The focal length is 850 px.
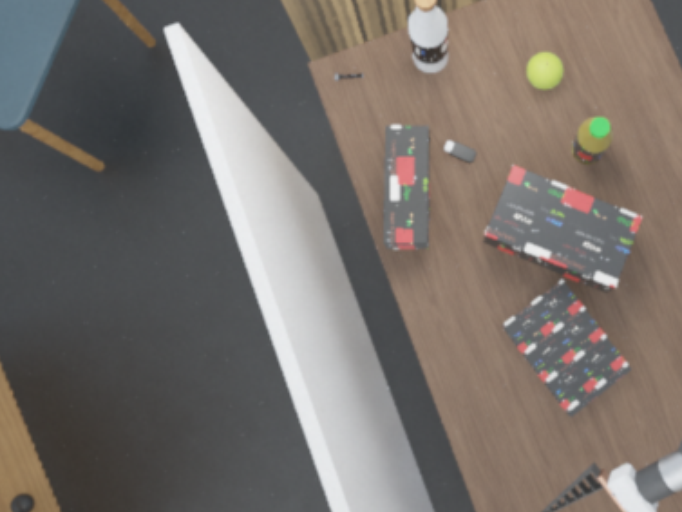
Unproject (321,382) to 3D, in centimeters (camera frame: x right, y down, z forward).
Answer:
(-2.7, 18.3, 126.5)

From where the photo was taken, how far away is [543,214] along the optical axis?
129.4 centimetres

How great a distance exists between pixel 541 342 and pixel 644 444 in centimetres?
22.9

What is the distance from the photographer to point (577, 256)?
1.28m

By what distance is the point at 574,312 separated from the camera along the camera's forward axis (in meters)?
1.33

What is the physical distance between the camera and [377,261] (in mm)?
2330

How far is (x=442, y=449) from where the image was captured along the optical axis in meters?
2.24

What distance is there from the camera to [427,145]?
1.35m

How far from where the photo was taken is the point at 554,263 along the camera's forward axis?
128.2 centimetres

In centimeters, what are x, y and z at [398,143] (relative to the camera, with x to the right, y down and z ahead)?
(9.2, -17.9, 135.7)

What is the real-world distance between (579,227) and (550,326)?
17.0 cm

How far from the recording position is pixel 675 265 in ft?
4.39

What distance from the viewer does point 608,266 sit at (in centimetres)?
126.9

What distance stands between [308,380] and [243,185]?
296mm

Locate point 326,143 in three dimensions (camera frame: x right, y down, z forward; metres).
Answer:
(-0.039, -0.312, 2.394)
